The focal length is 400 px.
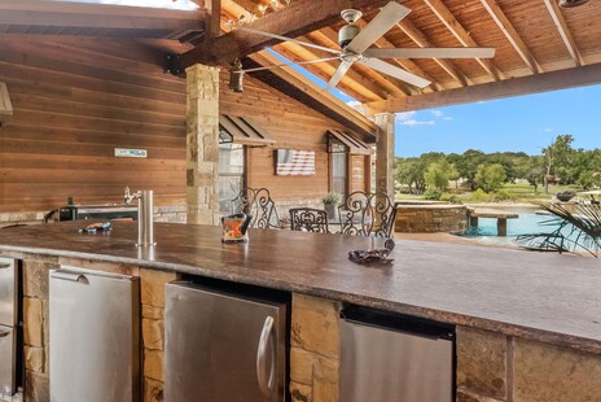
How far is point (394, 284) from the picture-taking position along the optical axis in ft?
4.72

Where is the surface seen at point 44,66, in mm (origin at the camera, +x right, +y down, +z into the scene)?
(-3301, -1752, 5417)

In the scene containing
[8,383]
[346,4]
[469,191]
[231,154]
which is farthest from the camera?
[469,191]

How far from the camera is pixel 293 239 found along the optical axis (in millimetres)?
2614

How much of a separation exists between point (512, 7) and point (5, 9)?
18.6ft

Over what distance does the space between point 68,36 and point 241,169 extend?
3.38 metres

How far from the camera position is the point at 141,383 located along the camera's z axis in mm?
2074

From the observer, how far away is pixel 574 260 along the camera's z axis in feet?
5.98

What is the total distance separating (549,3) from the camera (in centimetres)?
446

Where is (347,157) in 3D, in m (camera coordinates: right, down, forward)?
(1.18, -1.07, 9.72)

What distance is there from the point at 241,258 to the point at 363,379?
835mm

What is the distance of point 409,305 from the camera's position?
120 centimetres

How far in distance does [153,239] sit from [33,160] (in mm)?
3772

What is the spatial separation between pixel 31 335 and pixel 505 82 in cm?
695

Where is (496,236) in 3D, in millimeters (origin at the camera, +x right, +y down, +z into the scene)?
(4685, 846, 9231)

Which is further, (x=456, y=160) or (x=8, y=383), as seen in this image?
(x=456, y=160)

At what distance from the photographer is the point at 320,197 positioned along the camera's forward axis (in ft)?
29.7

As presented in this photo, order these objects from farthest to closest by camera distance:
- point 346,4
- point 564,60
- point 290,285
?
point 564,60
point 346,4
point 290,285

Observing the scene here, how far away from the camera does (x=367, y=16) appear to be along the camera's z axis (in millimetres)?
5803

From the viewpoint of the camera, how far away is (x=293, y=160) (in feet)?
27.8

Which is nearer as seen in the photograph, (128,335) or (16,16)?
(128,335)

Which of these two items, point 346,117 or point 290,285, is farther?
point 346,117

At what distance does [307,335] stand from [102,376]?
1.24 m
